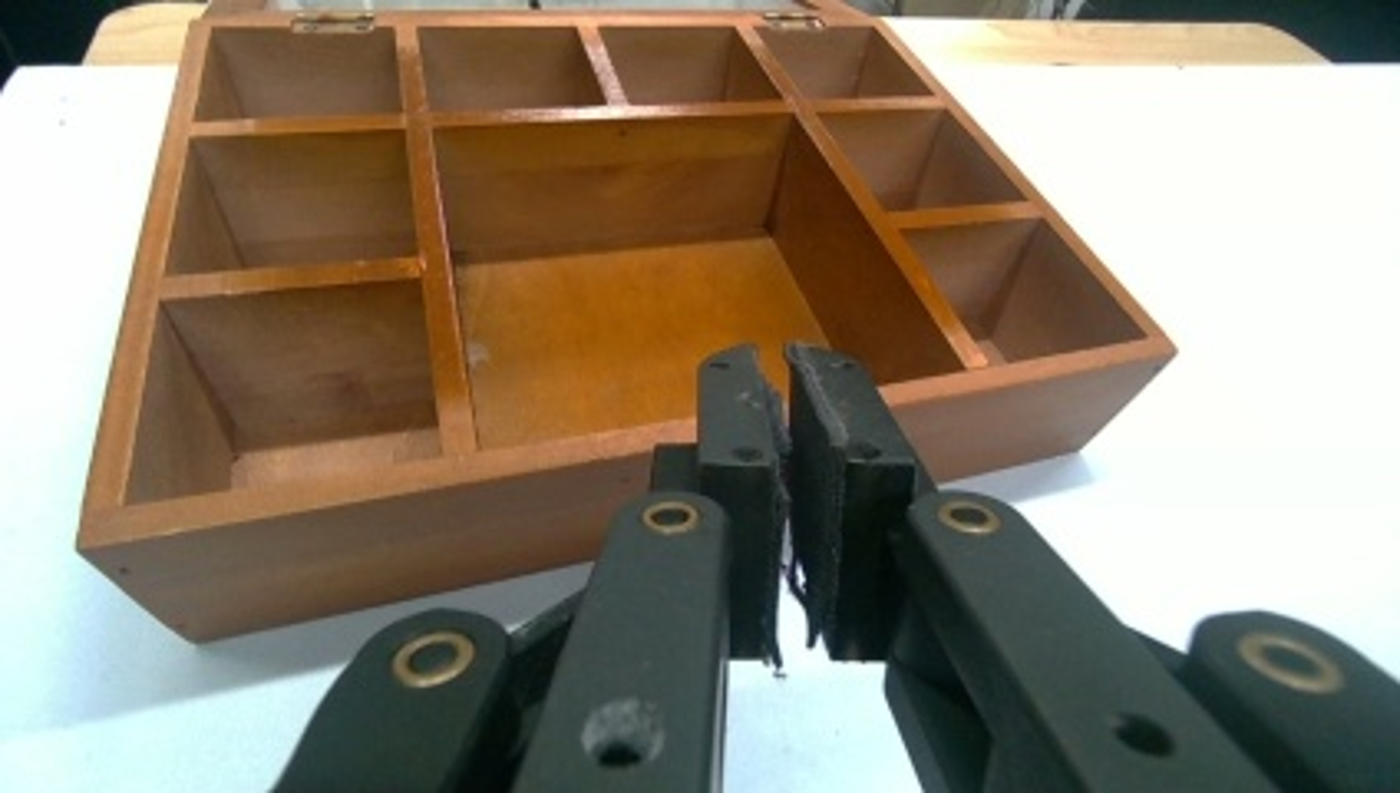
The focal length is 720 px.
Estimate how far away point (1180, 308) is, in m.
0.302
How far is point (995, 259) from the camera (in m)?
0.239
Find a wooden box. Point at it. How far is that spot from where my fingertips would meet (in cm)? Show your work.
Where the fingertips would meet: at (764, 409), depth ~ 11.2 cm
Wooden box: at (493, 206), depth ~ 24.0 cm
Ahead = object depth - fingertip depth = 24.0 - 11.2 = 12.8 cm
Right of the fingertips ~ -7.9 cm
Down from the fingertips ~ -6.6 cm
Distance = sqrt(ahead**2 + right**2 + down**2) = sqrt(12.8**2 + (-7.9)**2 + (-6.6)**2) = 16.4 cm
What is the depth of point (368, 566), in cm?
15.8
